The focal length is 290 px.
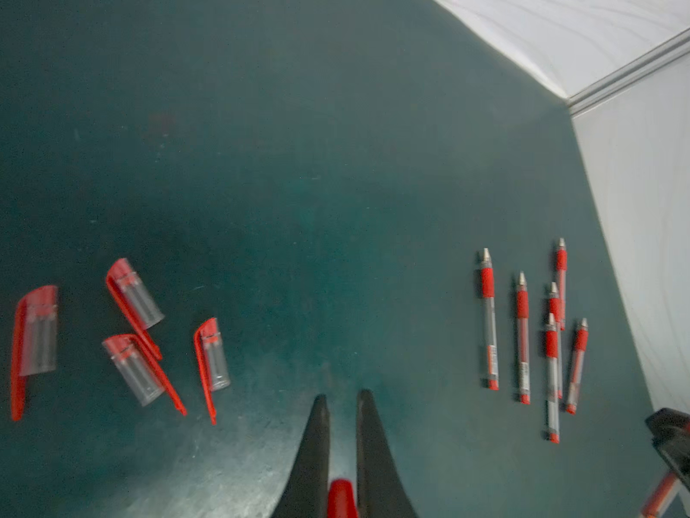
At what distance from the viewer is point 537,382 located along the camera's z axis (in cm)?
33.3

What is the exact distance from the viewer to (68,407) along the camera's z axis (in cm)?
12.8

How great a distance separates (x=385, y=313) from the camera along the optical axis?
0.238 m

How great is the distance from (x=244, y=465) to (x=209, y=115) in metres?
0.203

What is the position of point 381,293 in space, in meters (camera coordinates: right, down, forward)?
(0.029, 0.026, 0.239)

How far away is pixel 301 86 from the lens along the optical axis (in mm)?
239

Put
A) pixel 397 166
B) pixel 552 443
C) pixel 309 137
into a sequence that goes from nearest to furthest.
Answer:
pixel 309 137 → pixel 397 166 → pixel 552 443

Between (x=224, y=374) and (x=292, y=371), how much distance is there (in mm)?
42

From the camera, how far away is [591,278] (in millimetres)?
475

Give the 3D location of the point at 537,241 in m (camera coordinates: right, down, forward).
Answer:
(0.265, -0.023, 0.406)

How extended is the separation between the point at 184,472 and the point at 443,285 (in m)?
0.235

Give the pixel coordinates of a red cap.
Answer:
[342,500]

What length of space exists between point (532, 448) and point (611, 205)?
532mm

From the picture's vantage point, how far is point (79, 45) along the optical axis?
158 millimetres

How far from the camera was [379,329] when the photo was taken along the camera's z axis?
9.10 inches

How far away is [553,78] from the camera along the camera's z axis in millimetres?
584

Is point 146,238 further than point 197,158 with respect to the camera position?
No

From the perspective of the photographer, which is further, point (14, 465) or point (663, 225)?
point (663, 225)
